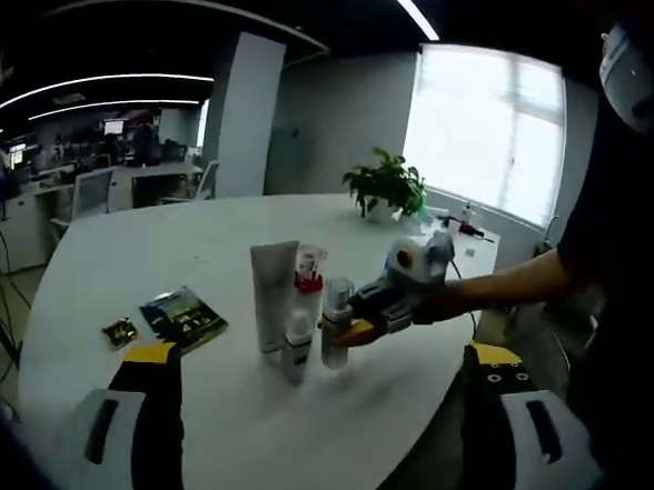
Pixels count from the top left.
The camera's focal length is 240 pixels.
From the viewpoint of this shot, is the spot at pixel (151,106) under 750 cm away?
Yep
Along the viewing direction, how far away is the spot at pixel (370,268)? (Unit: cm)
64.9 cm
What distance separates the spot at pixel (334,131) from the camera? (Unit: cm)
296.0 cm
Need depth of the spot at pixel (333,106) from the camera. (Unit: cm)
288.6 cm
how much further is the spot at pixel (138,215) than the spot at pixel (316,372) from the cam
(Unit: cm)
42.7 cm
